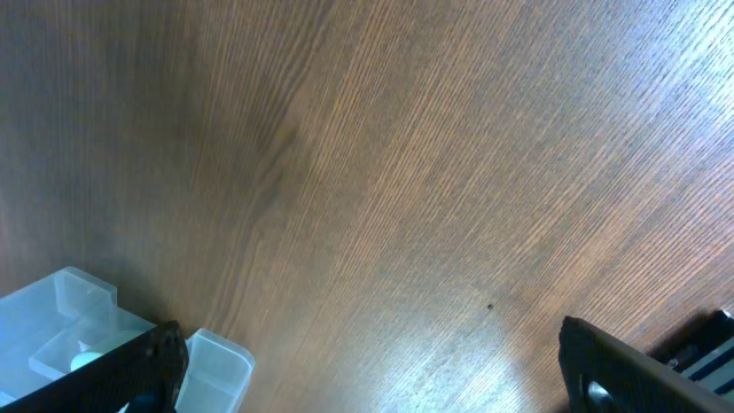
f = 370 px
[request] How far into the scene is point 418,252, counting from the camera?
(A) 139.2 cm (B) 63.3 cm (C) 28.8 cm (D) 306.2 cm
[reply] (C)
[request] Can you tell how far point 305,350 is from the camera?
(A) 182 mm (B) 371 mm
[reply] (B)
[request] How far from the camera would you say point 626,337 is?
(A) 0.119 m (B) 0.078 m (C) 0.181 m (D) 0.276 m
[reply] (D)
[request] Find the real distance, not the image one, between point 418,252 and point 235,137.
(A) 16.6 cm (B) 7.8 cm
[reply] (A)
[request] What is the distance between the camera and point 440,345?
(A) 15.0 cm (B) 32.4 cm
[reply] (B)
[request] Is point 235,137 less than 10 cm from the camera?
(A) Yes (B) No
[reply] (B)
